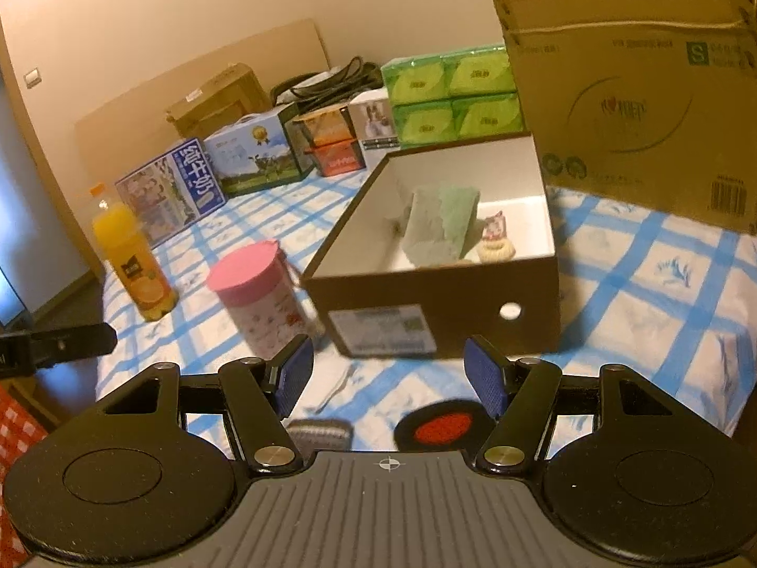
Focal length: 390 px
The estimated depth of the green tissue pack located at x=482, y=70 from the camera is 62.1 centimetres.
